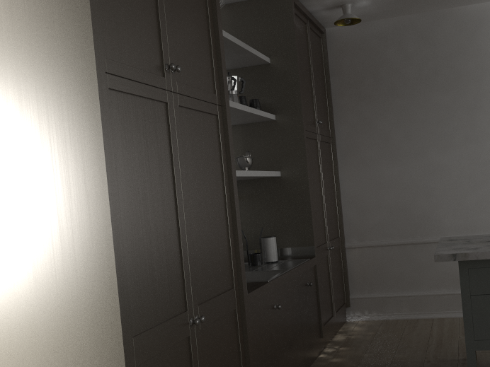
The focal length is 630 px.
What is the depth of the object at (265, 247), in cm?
391.6
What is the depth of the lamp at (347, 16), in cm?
447.8
